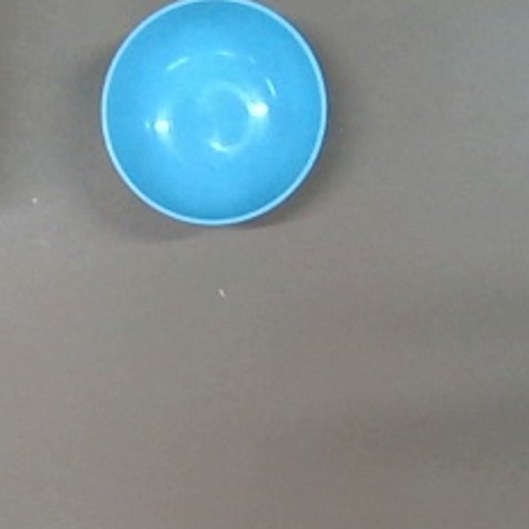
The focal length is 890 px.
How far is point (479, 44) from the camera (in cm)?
56.7
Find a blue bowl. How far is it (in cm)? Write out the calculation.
Location: (213, 110)
Edges: (103, 110), (324, 110)
Size in the image = 324 - 103 = 221 px
Real size ~ 13.6 cm
Depth = focal length * real size / size in the image = 890 * 13.6 / 221 = 54.8 cm
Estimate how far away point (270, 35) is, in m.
0.540
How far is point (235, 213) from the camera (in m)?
0.553
